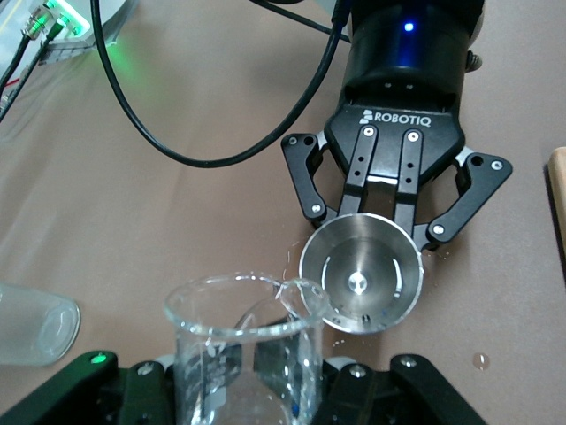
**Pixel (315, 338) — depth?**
~94 mm

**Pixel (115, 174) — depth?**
~445 mm

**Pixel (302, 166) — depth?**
~197 mm

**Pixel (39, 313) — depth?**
~324 mm

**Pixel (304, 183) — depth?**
~193 mm

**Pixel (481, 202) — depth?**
~169 mm

